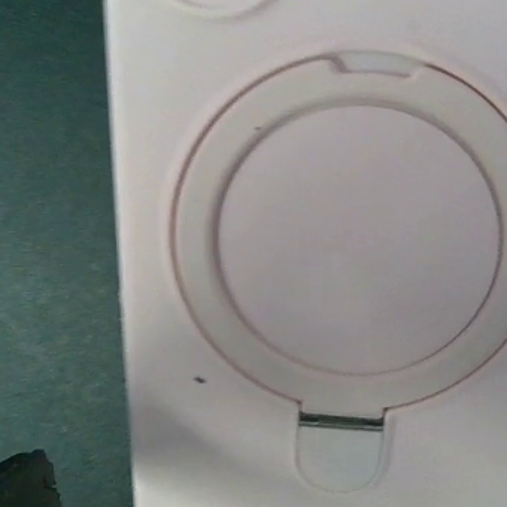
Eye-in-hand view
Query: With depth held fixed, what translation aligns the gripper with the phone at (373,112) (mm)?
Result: 5 right, 57 up
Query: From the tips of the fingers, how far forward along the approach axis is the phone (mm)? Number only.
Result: 13
